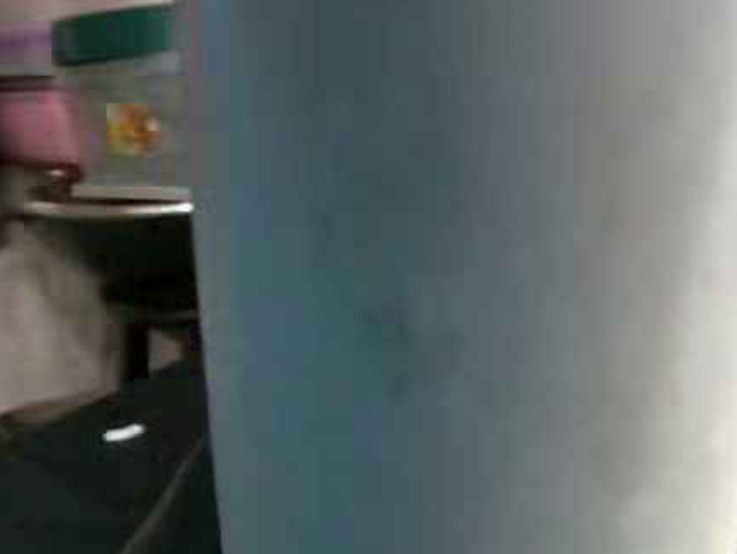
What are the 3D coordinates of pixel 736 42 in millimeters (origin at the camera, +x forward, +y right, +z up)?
(50, 26, 17)

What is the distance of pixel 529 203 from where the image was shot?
0.167ft

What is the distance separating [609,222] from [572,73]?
0.45 inches

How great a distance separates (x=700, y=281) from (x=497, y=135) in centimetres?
2.1

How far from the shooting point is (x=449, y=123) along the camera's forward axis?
0.049m

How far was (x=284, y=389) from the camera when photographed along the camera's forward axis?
0.059 metres

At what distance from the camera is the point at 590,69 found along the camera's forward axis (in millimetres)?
48

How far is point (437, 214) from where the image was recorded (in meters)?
0.051

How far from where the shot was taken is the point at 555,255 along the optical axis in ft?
0.172

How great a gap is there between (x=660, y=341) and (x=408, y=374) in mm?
20

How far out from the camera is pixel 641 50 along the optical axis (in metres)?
0.048

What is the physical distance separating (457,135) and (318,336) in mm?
19

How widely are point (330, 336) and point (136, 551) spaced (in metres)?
0.030

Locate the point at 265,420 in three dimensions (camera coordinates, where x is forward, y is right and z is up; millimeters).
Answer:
(61, -9, -13)

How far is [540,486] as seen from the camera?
0.058m

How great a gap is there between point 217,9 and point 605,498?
51mm

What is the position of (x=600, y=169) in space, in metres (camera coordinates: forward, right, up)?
(0.051, 0.017, 0.008)

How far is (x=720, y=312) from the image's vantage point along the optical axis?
5.6 cm
